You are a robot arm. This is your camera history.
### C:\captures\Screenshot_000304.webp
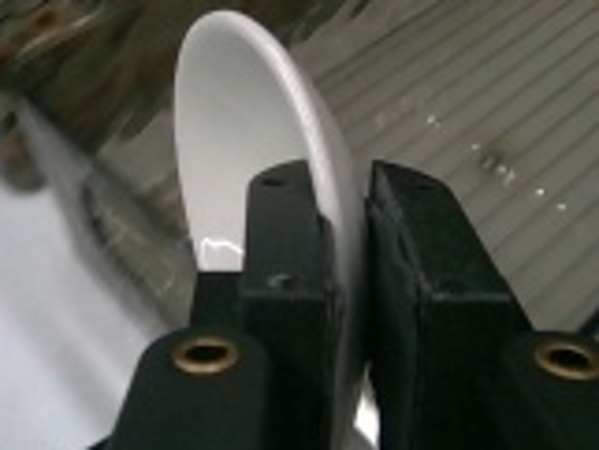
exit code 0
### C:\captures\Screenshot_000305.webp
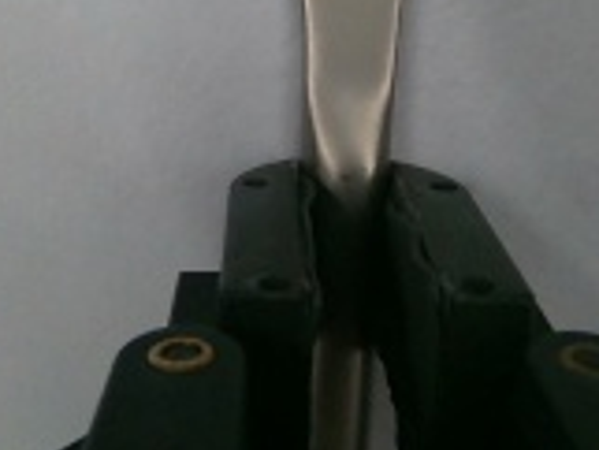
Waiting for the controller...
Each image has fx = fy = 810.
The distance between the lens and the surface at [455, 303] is 0.070 m.
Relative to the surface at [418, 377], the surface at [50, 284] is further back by 0.027 m.
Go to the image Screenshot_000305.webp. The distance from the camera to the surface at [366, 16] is 0.097 m.
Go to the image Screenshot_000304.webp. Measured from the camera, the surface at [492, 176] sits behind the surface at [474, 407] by 0.209 m.
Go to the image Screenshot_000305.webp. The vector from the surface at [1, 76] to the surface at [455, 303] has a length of 0.061 m.
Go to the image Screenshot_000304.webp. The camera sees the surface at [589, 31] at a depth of 0.331 m.
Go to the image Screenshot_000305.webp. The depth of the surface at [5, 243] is 0.102 m.
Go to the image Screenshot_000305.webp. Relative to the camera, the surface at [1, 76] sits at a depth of 0.096 m.
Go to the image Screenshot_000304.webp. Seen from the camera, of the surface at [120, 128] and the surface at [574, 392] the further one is the surface at [120, 128].
